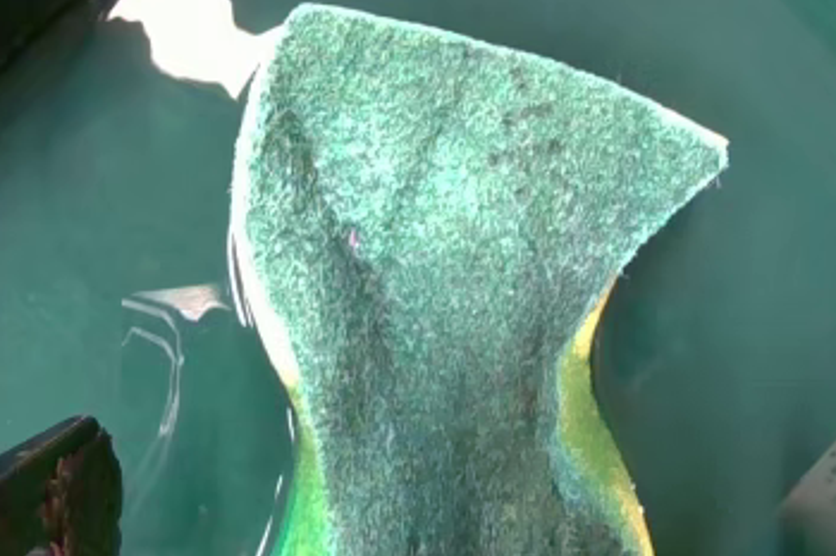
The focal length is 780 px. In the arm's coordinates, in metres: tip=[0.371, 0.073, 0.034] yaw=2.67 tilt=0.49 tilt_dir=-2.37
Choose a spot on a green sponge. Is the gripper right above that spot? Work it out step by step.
Green sponge: pixel (455, 304)
Going straight down, the gripper lands at: (480, 424)
Error right in the image: about -0.004 m
Error up in the image: about 0.017 m
Image right, in the arm's axes = (cos(yaw), sin(yaw)) = (cos(2.67), sin(2.67)) = (-0.891, 0.454)
Image up, in the arm's axes = (-sin(yaw), cos(yaw)) = (-0.454, -0.891)
Move = error right * image right + error up * image up = -0.004 * (-0.891, 0.454) + 0.017 * (-0.454, -0.891) = (-0.004, -0.017) m
New position = tip + move = (0.371, 0.073) + (-0.004, -0.017) = (0.367, 0.056) m
Distance to move = sqrt((-0.004)^2 + (-0.017)^2) = 0.017 m
Lined up (within 0.02 m)? 0.017 < 0.02, so yes
